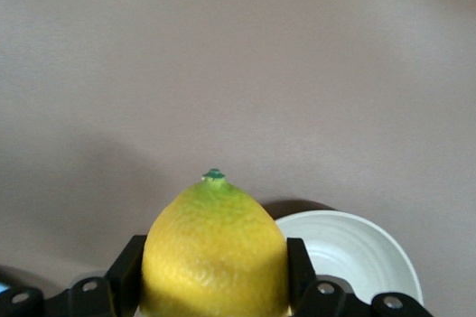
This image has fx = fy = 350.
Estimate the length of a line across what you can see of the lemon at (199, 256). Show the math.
Actual size: about 5.5 cm
Opposite edges: (143, 256), (286, 256)
Size in the image = 286 - 143 = 143 px
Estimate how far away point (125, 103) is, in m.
0.238
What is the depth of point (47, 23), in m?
0.224
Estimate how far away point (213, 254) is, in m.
0.121
